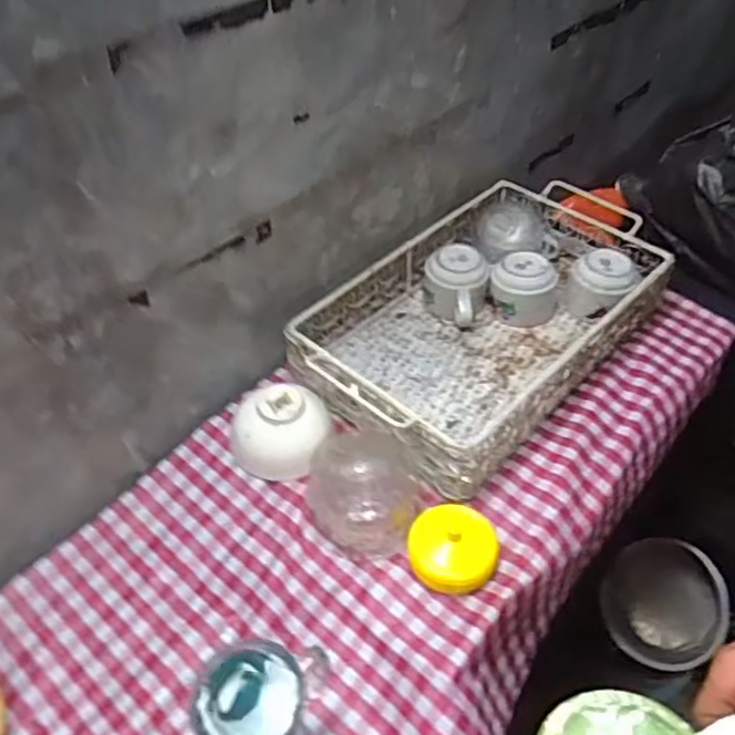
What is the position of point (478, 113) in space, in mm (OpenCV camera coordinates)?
(138, -314, 859)

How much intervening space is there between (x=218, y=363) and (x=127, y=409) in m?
0.110

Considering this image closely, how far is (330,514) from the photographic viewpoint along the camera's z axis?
2.103ft

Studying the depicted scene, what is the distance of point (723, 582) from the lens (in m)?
1.078

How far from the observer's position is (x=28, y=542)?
0.662 m

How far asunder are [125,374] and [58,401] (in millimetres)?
64

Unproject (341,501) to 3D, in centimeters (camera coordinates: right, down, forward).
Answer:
(-2.4, 12.2, 63.1)

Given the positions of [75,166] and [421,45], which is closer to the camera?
[75,166]

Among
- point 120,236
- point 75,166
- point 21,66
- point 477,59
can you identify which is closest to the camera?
point 21,66

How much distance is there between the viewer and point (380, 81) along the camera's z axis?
0.706 metres

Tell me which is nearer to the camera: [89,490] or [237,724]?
[237,724]

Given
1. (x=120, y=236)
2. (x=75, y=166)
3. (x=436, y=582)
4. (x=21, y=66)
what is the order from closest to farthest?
1. (x=21, y=66)
2. (x=75, y=166)
3. (x=120, y=236)
4. (x=436, y=582)

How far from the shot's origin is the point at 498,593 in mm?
615

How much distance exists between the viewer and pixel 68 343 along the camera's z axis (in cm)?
57.9

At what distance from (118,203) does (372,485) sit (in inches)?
12.64

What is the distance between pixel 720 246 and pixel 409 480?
506 mm

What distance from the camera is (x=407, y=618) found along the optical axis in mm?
610

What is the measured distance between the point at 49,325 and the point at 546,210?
2.083ft

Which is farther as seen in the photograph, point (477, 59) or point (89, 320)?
point (477, 59)

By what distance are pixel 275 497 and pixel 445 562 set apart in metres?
0.183

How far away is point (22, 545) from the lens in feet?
2.163

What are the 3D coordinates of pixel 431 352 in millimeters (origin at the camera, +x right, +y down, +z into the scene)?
(76, -18, 827)

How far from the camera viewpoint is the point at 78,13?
0.446 meters
